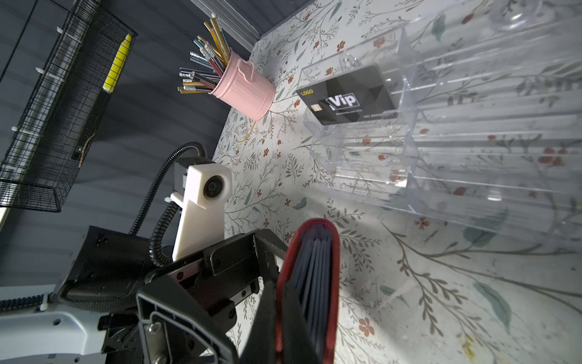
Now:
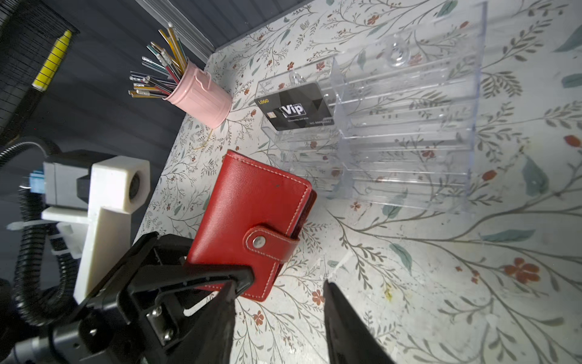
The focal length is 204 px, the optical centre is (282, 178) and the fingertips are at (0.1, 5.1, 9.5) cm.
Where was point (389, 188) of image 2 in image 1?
[477, 205]
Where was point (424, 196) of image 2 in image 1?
[538, 222]
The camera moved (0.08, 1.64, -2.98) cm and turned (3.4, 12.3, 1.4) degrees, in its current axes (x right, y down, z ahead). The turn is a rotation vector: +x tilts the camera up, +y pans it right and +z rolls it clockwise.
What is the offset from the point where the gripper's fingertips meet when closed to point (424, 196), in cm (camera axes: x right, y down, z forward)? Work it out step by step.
Same point in image 1: (538, 222)
Lens distortion: small
Without the rotation = (538, 222) rotated by (-3.4, -12.3, -1.4) degrees = (451, 220)
Shift in x = 451 - 424 = 27 px
Pixels from centre = 451 - 282 = 169 px
Depth = (focal length * move right - pixels from centre * move ahead) / shift = (204 * 0.08 - 169 * (-2.98)) / 27 = (16.32 - (-503.62)) / 27 = 519.94 / 27 = 19.3 cm
Right of the camera ≈ 13.5 cm
Down from the camera ≈ 1.5 cm
From the fingertips = (right, down, depth) - fingertips = (13.5, 1.5, 19.3) - (0.1, 5.1, 9.5) = (13.4, -3.6, 9.8) cm
If I closed now, would that point be between the fingertips? no
